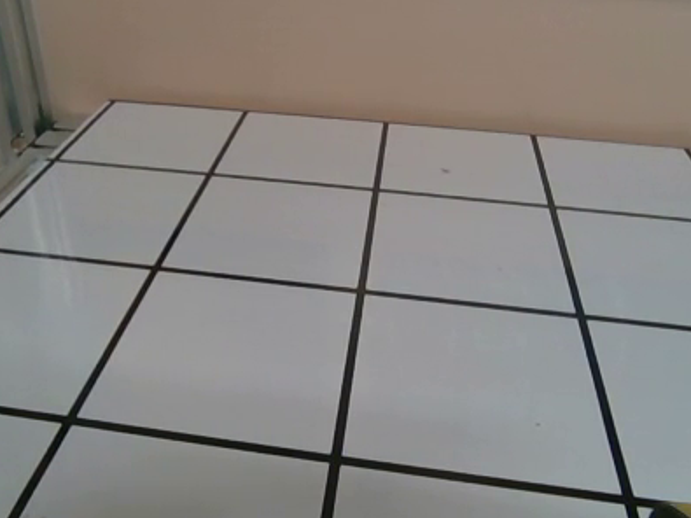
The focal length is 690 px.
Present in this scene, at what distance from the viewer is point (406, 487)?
23.6 centimetres

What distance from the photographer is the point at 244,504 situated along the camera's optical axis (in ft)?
0.742

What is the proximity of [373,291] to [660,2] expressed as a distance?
0.891 feet

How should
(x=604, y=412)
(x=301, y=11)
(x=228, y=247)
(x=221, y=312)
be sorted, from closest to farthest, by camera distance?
(x=604, y=412)
(x=221, y=312)
(x=228, y=247)
(x=301, y=11)

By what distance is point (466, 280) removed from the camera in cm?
34.0

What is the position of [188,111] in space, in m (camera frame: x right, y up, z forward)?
(-0.114, 0.106, 0.497)

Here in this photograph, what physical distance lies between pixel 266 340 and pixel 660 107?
32.8 cm

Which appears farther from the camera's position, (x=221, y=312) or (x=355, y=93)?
(x=355, y=93)

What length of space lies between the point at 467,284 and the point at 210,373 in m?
0.133

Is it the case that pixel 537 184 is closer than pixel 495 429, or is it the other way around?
pixel 495 429

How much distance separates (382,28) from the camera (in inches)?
18.21

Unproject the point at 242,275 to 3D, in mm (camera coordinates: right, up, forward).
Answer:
(-50, -8, 334)

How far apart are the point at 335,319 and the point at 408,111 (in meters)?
0.227

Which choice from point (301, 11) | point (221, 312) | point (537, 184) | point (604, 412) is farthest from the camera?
point (301, 11)

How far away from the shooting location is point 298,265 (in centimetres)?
34.4

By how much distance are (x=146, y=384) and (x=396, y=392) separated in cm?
9.9

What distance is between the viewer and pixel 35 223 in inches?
14.35

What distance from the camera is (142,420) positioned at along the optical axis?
9.97 inches

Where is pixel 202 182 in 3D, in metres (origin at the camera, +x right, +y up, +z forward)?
(-0.086, 0.045, 0.409)

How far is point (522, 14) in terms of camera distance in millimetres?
451

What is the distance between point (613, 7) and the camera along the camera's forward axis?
44.4cm

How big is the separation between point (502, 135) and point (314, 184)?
0.150 meters

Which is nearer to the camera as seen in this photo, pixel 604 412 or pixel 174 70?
pixel 604 412
